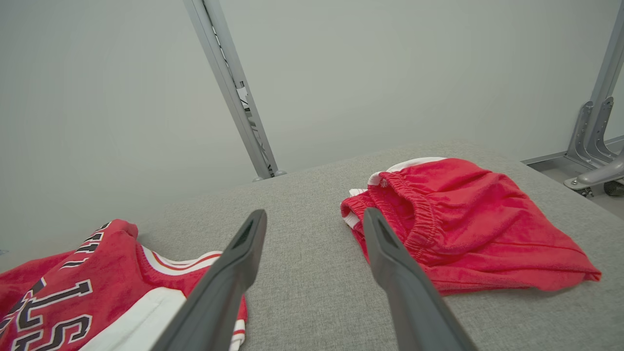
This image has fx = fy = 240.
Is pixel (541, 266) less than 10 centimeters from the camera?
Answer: No.
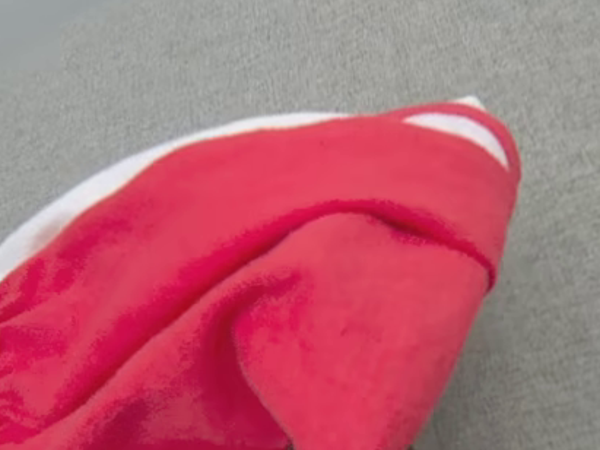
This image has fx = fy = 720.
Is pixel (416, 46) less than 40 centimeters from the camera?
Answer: Yes.
